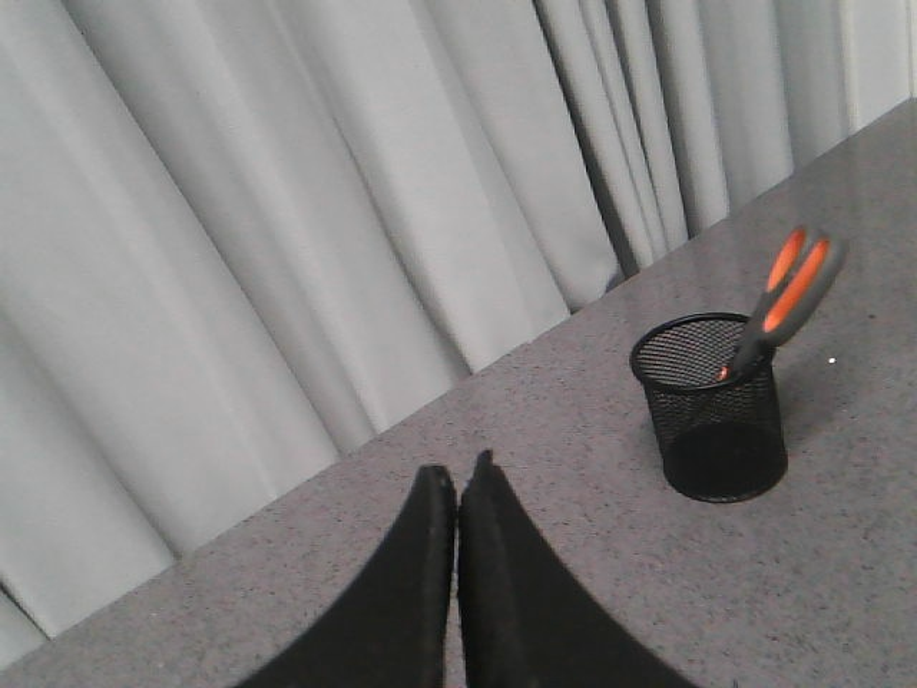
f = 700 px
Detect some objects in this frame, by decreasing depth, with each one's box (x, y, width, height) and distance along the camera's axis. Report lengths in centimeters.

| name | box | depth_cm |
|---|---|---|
| white curtain | [0, 0, 914, 666] | 58.1 |
| black mesh pen holder | [630, 312, 157, 191] | 44.9 |
| orange handled scissors | [719, 226, 126, 154] | 40.1 |

